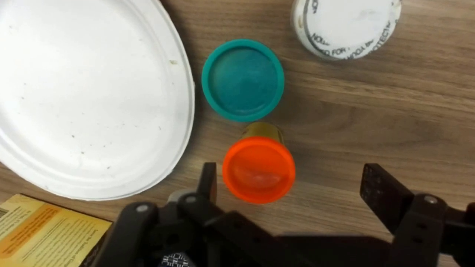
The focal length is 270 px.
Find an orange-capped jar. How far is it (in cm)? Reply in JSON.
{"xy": [257, 171], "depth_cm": 17.6}
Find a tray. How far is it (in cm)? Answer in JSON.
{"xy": [97, 92], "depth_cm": 23.8}
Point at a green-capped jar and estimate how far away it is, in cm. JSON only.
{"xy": [242, 80], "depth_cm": 16.8}
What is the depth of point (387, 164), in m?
0.23
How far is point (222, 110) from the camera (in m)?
0.17
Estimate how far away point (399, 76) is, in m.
0.20
